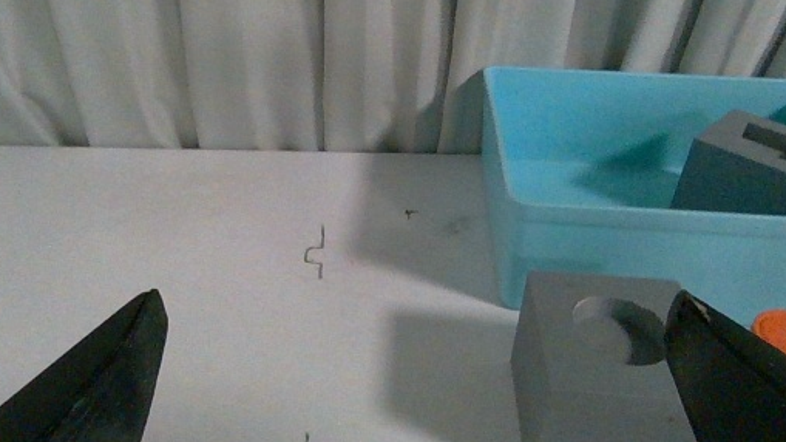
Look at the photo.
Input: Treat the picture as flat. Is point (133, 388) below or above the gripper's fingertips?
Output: below
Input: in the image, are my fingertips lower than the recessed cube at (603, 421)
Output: no
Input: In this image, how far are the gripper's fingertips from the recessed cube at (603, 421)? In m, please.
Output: 0.264 m
